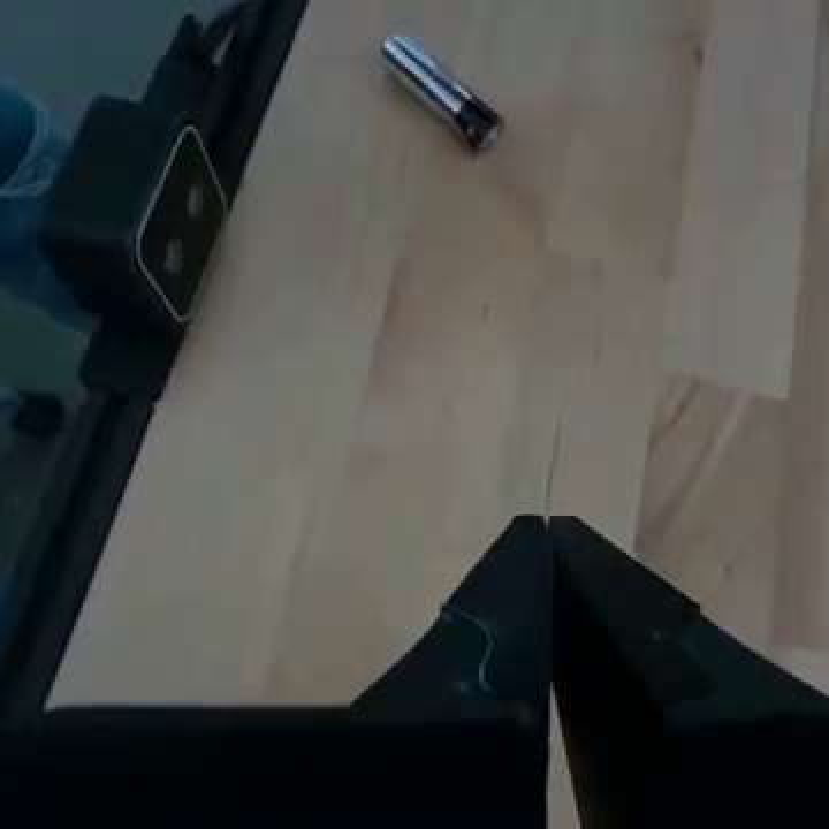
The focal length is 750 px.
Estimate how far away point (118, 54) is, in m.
1.088
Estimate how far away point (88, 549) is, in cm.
20.2
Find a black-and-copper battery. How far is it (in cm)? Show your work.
Position in the image: (452, 102)
Opposite edges: (386, 39), (495, 142)
Span in the image = sqrt((495 - 386)^2 + (142 - 39)^2) = 150 px
Real span: about 5.2 cm
Distance from the camera = focal length * real span / span in the image = 750 * 5.2 / 150 = 26.0 cm
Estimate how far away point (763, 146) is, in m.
0.276
